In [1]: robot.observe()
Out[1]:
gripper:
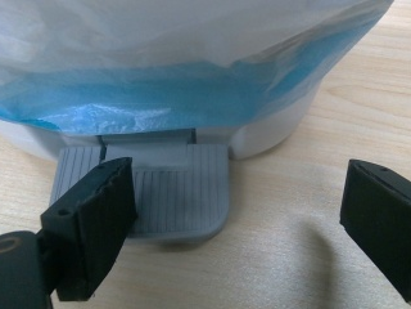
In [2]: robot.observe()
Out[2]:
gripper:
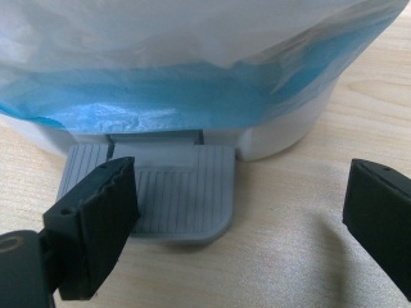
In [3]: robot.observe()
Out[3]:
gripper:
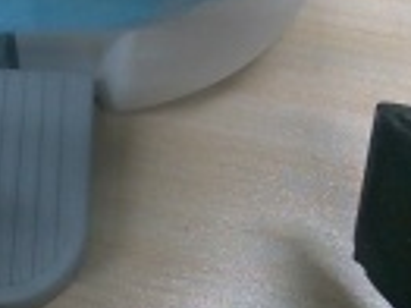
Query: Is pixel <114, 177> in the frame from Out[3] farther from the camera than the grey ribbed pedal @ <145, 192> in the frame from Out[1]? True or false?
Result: True
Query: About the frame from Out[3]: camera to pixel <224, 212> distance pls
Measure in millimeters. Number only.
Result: 123
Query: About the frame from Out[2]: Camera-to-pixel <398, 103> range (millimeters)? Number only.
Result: 144
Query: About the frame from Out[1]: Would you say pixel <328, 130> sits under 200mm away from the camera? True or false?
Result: True
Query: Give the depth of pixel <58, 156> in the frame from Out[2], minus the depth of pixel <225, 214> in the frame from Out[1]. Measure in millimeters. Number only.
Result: 45
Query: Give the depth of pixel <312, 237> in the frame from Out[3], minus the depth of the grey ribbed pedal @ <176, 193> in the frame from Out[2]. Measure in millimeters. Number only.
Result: 29
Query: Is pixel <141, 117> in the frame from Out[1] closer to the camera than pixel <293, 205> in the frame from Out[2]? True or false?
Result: True
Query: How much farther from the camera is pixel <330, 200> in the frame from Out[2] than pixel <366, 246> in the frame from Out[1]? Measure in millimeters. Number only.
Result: 39
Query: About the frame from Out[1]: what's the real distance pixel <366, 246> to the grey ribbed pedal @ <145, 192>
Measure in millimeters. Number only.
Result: 70
